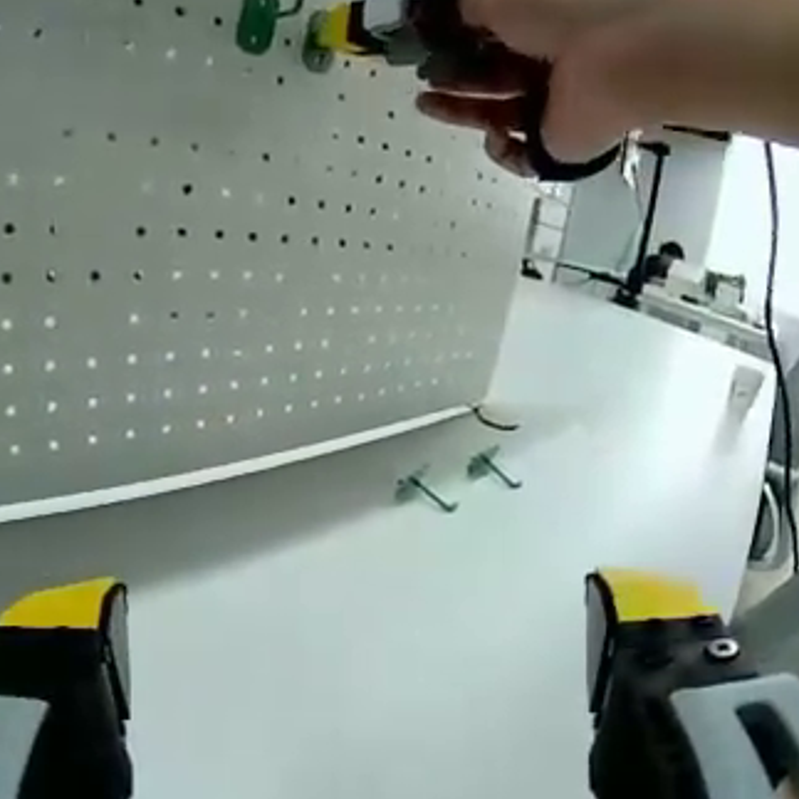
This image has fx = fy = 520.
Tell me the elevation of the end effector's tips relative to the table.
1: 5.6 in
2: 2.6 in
1
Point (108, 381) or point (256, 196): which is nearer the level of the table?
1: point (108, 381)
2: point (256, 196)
1
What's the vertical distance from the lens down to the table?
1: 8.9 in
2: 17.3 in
1
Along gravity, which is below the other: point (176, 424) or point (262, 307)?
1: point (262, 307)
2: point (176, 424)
2
